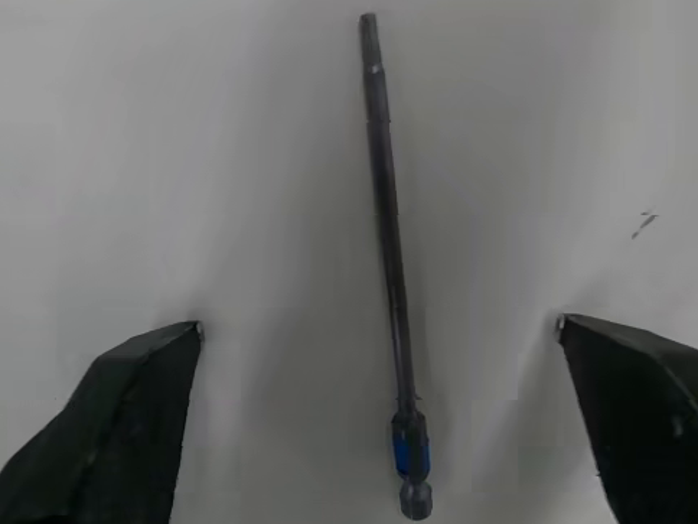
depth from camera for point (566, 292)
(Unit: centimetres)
Roughly 10.6 centimetres from the viewpoint.
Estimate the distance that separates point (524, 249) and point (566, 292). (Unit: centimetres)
1.2 centimetres
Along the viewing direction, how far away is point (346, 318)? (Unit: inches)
Around 4.0 inches.
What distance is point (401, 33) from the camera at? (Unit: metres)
Its depth is about 0.094 metres.
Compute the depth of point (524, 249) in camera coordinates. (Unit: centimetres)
That's 10.3 centimetres.
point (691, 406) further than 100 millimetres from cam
No.
